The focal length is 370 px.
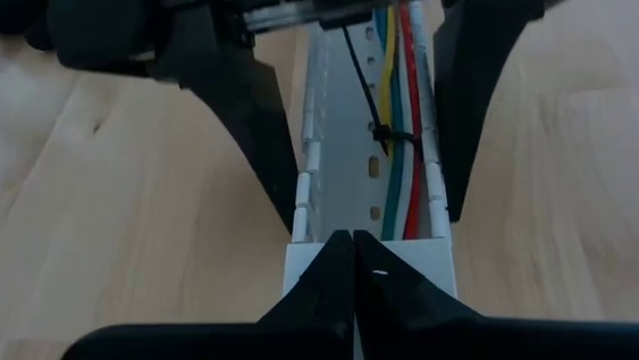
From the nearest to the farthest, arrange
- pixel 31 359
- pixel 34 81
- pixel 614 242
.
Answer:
pixel 614 242
pixel 31 359
pixel 34 81

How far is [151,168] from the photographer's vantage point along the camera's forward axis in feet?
0.69

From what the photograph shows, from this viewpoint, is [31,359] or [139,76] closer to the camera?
[139,76]

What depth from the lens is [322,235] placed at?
0.12 m

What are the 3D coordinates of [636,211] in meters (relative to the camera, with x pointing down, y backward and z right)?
(0.013, -0.147, 0.125)

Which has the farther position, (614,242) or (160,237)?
(160,237)

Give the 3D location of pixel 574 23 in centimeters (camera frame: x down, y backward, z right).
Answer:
(-8.5, -20.3, 13.9)

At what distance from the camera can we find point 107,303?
0.17 meters

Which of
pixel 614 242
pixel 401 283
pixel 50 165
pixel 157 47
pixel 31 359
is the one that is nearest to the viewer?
pixel 401 283

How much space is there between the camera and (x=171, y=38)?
0.397ft

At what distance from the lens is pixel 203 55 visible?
12.0cm

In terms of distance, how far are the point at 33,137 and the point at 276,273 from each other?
0.679 feet

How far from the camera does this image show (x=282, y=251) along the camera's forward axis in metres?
0.17

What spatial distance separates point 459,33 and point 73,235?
8.32 inches

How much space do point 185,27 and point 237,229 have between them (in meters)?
0.10

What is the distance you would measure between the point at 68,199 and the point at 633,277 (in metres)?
0.27

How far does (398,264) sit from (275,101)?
0.08 meters

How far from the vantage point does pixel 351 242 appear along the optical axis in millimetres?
95

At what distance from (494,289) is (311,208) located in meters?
0.08

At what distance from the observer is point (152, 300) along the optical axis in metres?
0.17

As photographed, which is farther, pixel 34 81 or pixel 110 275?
pixel 34 81

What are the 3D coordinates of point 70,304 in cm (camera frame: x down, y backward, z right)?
(6.2, -17.7, -12.3)

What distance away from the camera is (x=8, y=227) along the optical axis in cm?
21.1
